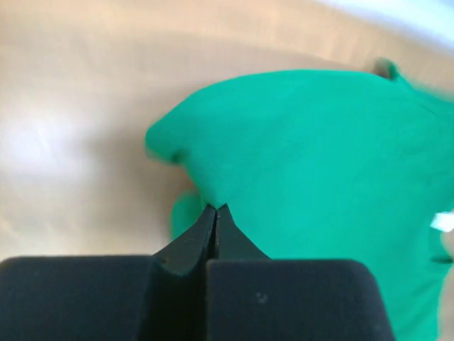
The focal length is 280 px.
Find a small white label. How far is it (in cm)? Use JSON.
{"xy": [443, 220], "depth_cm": 49.5}
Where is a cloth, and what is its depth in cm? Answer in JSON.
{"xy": [328, 163], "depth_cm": 38.4}
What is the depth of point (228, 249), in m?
0.09
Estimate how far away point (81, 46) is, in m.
0.27
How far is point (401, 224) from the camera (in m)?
0.45
